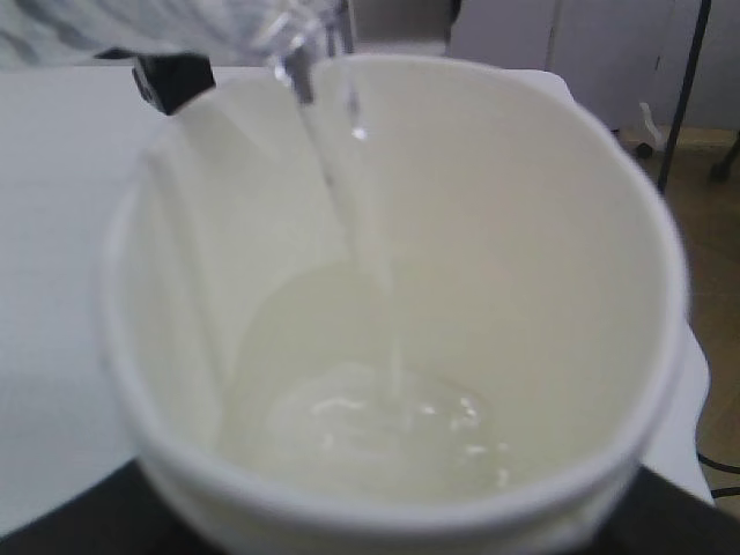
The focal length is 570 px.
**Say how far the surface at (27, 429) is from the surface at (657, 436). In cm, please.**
26.5 centimetres.

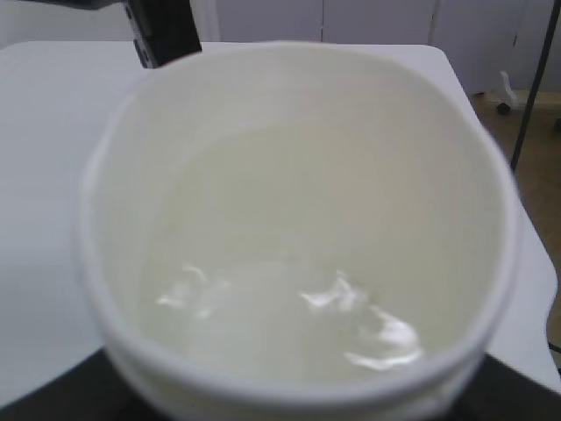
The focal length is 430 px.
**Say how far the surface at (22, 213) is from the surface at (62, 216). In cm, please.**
3.1 centimetres.

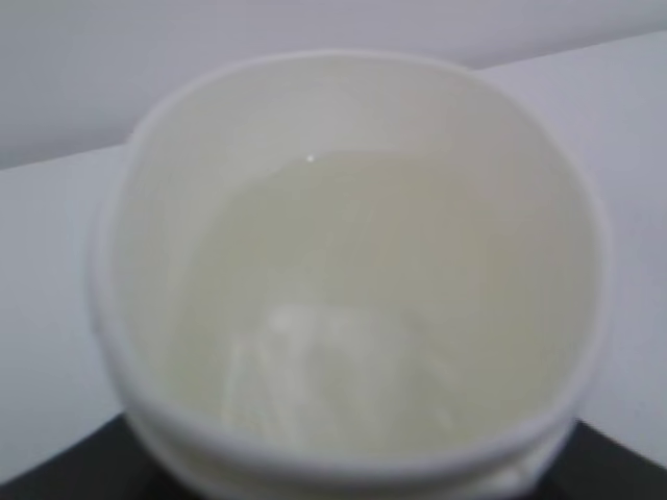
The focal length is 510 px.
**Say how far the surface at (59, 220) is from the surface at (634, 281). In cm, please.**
22.3 centimetres.

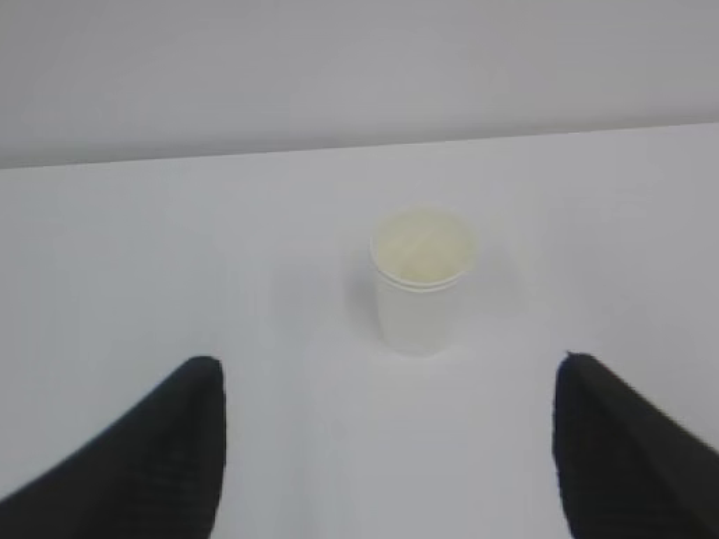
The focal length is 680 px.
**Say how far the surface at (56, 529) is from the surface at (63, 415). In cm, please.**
41.5 centimetres.

